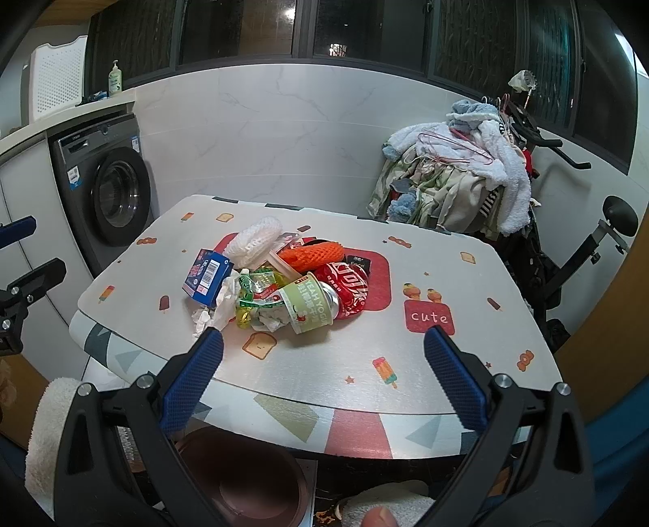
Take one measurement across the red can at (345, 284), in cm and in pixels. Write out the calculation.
Actual size ≈ 9.6 cm
Endpoints: (334, 262), (360, 312)
Size in the image = √((360 - 334)² + (312 - 262)²) = 56 px
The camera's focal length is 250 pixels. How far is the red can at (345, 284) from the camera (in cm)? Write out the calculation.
Depth = focal length · actual size / size in the image = 250 · 9.6 / 56 = 42.9 cm
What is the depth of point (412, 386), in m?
0.30
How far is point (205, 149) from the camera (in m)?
1.12
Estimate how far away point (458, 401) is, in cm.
7.3
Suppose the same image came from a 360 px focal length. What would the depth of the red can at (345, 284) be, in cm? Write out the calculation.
Depth = focal length · actual size / size in the image = 360 · 9.6 / 56 = 61.7 cm
